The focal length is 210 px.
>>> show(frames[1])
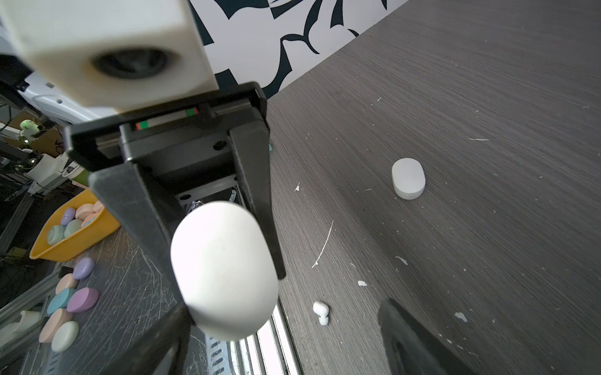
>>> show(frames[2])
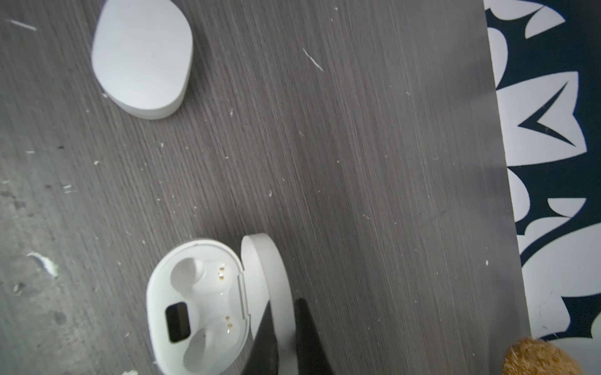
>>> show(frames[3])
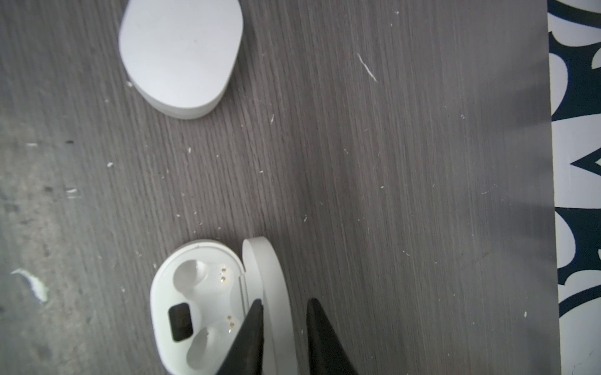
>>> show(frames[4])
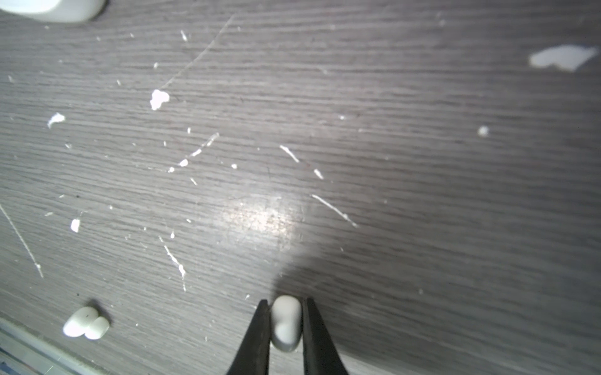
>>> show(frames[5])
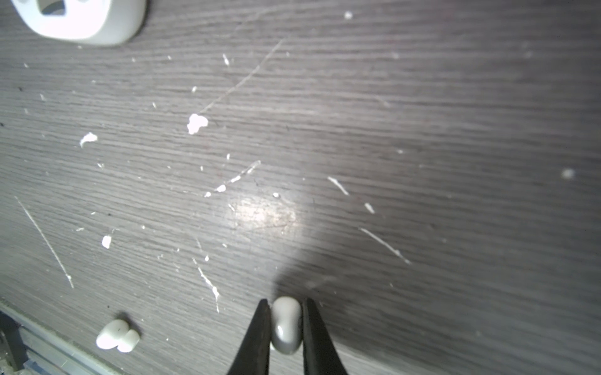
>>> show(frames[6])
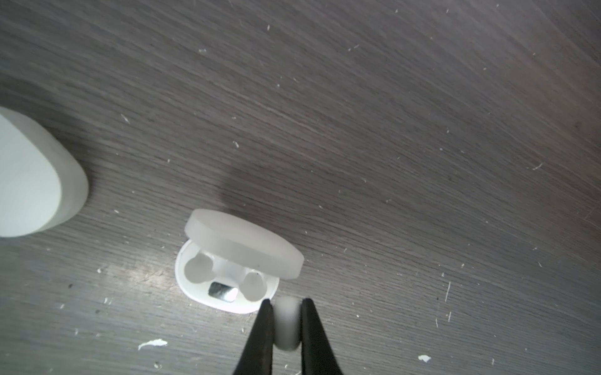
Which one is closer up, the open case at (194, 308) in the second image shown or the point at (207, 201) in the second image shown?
Should be the open case at (194, 308) in the second image shown.

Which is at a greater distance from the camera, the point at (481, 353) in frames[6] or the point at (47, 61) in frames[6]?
The point at (481, 353) in frames[6], it's more distant.

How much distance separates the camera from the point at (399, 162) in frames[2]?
The depth is 22.7 centimetres.

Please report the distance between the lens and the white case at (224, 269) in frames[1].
I'd estimate 9.0 centimetres.

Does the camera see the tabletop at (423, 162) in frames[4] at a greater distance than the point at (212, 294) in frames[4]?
no

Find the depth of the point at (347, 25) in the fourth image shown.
Estimated at 6.8 centimetres.

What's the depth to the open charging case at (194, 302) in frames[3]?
Maybe 9.4 centimetres.

